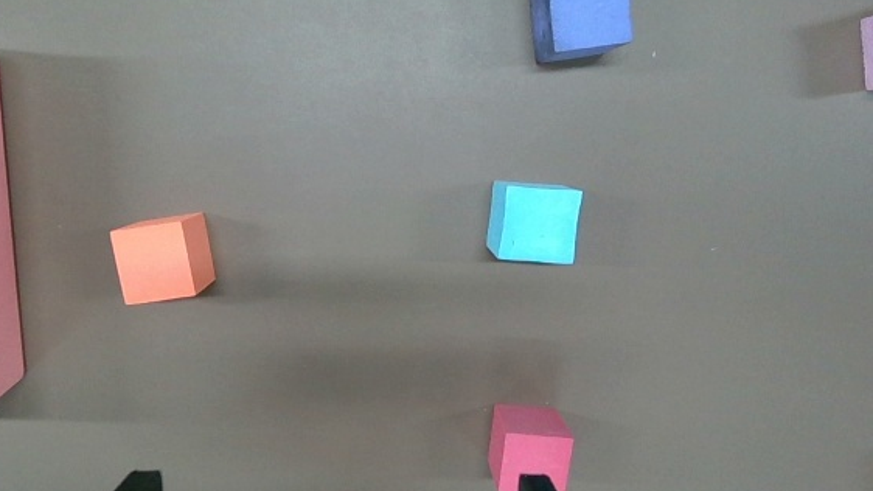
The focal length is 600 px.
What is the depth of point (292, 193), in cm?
53.1
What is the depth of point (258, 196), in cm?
53.2
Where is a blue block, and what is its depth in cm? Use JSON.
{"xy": [581, 5], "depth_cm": 44.0}
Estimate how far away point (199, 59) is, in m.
0.510
